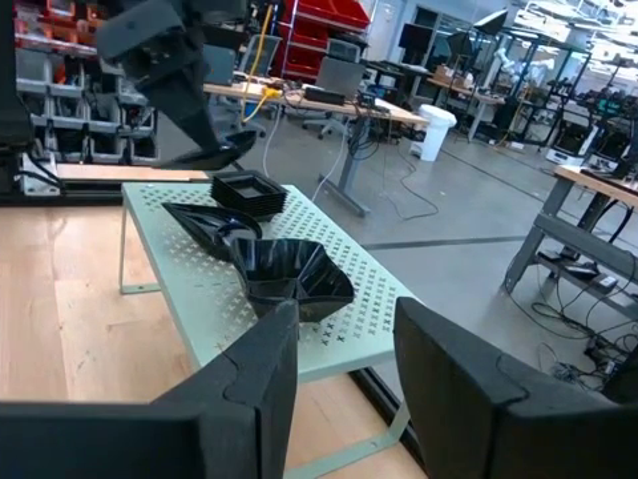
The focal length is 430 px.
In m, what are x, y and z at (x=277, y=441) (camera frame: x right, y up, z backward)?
(-0.007, -0.034, -0.071)

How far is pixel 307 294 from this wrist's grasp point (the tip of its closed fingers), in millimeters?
269

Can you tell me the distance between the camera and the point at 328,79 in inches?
110.30

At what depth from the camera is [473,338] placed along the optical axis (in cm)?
8.2

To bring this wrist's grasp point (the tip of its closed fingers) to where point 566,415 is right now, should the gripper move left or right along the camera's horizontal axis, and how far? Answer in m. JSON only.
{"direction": "right", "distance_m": 0.021}

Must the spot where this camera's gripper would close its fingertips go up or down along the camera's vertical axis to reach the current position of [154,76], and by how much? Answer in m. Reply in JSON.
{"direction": "up", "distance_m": 0.145}

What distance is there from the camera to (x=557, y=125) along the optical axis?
17.078ft

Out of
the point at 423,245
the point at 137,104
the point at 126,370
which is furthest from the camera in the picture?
the point at 423,245

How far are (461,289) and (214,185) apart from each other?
2392 mm

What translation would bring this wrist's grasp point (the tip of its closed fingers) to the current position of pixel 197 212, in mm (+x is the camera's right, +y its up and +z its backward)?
(-128, 47, -317)

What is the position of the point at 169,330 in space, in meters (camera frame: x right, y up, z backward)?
(-0.181, -0.110, -0.512)

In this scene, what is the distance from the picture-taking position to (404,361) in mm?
95

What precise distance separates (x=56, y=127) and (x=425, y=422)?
2.428 m

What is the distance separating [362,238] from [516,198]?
253.3 centimetres

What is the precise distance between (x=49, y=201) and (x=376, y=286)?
1.869ft

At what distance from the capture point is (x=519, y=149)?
20.368ft

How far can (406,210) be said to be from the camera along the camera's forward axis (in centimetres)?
354.7

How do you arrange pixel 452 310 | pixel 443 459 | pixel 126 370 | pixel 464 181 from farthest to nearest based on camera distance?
pixel 464 181 → pixel 452 310 → pixel 126 370 → pixel 443 459

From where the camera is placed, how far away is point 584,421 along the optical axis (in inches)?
1.77

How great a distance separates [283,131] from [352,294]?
468.5 cm

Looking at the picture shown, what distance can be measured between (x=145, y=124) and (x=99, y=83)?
0.287 metres

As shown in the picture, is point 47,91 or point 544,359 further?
point 544,359

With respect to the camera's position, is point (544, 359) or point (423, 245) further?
point (423, 245)

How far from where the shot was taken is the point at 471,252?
3167 millimetres

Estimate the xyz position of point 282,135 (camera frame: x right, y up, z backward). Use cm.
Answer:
(-40.1, 112.8, -465.1)

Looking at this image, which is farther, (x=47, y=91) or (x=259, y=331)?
(x=47, y=91)

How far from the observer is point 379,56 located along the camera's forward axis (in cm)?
523.3
